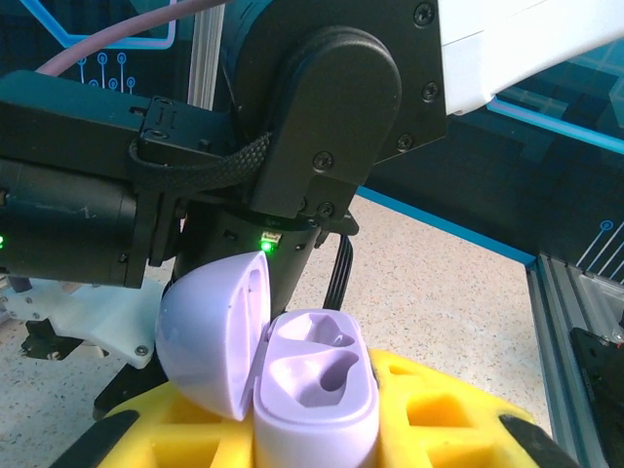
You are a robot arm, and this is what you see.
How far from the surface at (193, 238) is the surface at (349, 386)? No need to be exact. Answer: Best guess: 100 mm.
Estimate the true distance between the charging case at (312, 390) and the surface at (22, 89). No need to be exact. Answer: Best guess: 122 mm.
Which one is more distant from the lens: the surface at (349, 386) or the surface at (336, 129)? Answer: The surface at (336, 129) is further away.
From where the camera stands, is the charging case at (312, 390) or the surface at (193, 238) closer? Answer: The charging case at (312, 390), I think.
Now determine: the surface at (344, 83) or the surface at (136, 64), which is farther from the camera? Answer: the surface at (136, 64)
